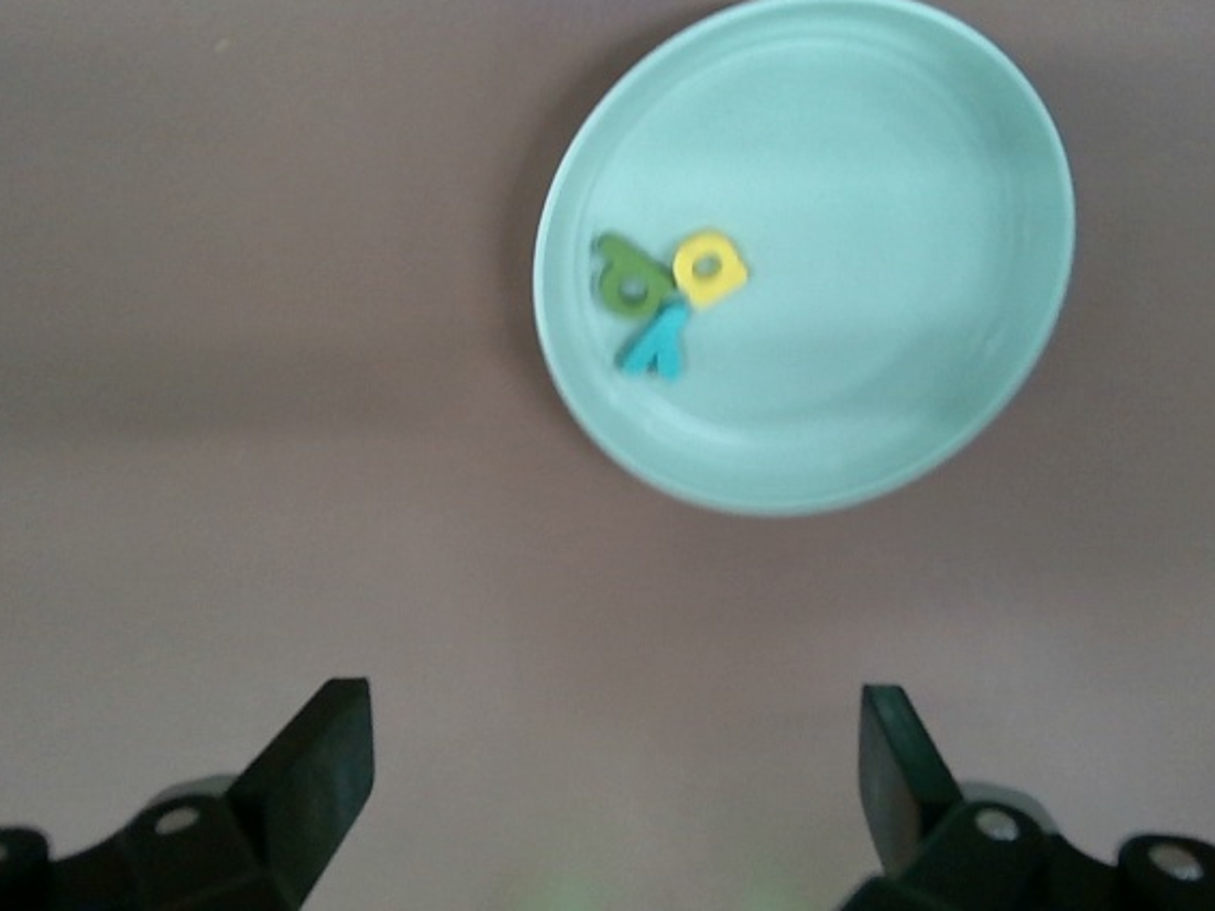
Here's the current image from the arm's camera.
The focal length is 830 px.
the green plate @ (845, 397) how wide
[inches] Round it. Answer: Best guess: 8 in.
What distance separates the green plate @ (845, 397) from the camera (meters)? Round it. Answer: Somewhere near 0.35 m.
